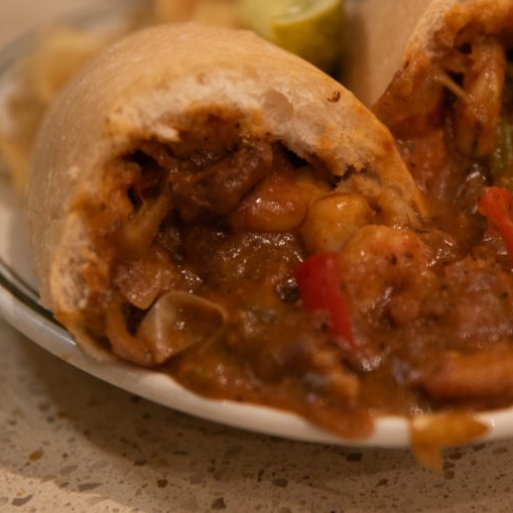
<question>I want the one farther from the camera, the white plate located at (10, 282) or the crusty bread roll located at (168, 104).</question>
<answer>white plate</answer>
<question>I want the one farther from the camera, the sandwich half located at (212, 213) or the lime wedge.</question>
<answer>lime wedge</answer>
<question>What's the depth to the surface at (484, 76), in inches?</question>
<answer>15.0</answer>
